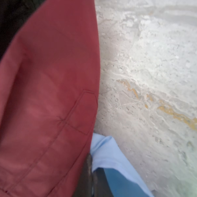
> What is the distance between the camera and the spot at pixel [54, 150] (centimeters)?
8.4cm.
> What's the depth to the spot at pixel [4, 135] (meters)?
0.070m.
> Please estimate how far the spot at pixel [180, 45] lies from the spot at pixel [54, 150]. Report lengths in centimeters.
16.2cm.
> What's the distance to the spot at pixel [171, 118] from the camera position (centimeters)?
11.4cm.
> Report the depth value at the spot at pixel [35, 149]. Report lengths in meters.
0.079m.
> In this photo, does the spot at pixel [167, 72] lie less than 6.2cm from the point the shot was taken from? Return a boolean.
False
